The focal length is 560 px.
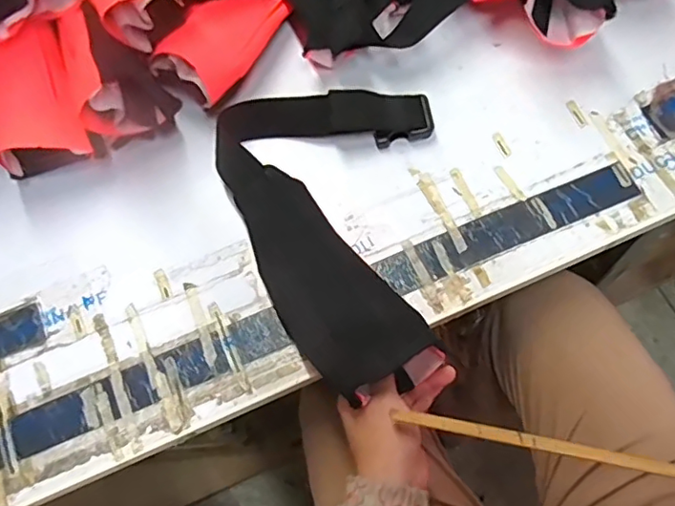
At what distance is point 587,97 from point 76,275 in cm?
51.2

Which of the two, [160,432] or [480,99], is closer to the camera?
[160,432]

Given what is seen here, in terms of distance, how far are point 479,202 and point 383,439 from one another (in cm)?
24.6

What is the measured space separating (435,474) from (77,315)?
35.9 cm

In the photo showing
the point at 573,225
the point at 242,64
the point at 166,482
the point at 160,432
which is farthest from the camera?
the point at 166,482

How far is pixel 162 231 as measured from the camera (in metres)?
0.54

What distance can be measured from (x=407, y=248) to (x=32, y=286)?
34.1cm

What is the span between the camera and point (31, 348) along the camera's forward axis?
19.53 inches

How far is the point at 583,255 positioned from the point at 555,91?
173mm

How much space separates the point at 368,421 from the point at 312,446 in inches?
7.01

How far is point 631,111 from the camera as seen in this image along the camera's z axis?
1.805 ft

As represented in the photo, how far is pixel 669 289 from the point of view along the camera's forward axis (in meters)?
1.19

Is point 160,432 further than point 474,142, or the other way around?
point 474,142

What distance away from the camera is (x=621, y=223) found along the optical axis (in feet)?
1.65

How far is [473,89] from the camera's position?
1.880ft

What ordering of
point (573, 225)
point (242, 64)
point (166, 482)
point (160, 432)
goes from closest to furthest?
point (160, 432) → point (573, 225) → point (242, 64) → point (166, 482)

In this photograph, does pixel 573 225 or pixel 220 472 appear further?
pixel 220 472

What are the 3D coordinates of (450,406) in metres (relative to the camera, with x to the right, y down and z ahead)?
(0.179, 0.245, 0.861)

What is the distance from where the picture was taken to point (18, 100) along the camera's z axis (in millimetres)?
522

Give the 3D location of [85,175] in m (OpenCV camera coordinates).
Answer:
(-0.244, -0.072, 0.568)

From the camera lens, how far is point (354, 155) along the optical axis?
1.840 feet

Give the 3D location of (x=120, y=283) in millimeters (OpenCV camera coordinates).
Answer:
(-195, 30, 518)

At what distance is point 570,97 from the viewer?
0.56m
